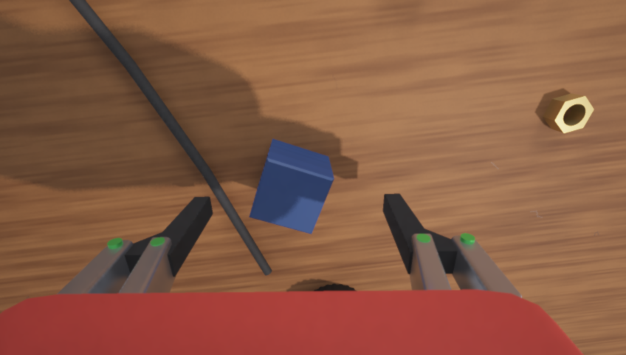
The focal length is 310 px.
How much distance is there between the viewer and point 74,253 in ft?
0.58

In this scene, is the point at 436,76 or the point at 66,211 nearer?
the point at 436,76

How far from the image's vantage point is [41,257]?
179mm

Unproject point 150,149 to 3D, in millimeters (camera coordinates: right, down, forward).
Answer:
(-83, -14, 155)

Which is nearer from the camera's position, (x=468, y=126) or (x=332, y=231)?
(x=468, y=126)

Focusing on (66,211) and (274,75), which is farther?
(66,211)

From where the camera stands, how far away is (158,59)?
138 mm

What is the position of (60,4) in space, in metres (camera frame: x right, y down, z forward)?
(-0.106, -0.073, 0.128)

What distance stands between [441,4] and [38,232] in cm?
24.0

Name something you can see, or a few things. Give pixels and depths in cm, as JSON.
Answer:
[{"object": "nut", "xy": [573, 117], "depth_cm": 15.4}, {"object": "cube", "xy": [292, 187], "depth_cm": 13.4}]

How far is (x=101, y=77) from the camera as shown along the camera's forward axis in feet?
0.46

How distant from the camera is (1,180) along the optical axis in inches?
6.24

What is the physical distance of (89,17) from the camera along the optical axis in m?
0.13

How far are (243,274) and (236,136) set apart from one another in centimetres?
8.8

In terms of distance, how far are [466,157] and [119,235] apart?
0.20 metres

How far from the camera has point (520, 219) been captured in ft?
0.60

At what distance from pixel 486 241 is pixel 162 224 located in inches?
7.59

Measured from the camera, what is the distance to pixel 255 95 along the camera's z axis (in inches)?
5.77
